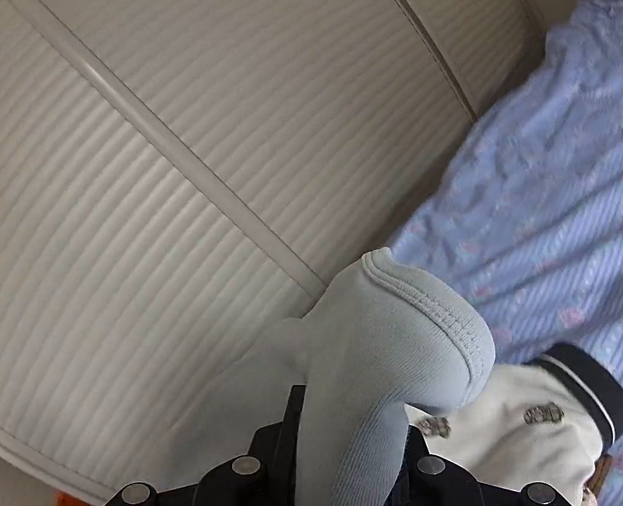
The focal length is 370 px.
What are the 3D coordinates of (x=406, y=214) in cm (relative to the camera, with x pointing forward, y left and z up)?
(119.3, -31.5, 13.1)

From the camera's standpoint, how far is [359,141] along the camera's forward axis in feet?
3.49

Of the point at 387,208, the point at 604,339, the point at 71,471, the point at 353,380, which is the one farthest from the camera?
the point at 387,208

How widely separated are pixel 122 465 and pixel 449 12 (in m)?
1.88

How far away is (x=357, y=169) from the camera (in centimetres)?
107.3

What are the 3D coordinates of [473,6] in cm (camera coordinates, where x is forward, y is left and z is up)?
(117.5, -63.8, 105.9)

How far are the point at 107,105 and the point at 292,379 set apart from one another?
831mm

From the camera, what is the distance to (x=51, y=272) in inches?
27.09

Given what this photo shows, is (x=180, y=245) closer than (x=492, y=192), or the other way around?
(x=492, y=192)

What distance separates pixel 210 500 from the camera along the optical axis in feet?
0.19

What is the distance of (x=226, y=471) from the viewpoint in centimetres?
7.0

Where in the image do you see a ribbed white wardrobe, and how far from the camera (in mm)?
(123, 126), 724 mm

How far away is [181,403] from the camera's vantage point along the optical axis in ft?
2.90

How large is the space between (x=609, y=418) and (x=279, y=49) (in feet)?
3.36

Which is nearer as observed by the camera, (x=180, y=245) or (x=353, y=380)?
(x=353, y=380)

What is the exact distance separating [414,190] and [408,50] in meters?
0.49

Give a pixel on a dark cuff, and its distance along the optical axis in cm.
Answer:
(596, 385), 14.5 cm

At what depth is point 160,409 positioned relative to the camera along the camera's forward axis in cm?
85.9

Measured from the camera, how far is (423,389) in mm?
74
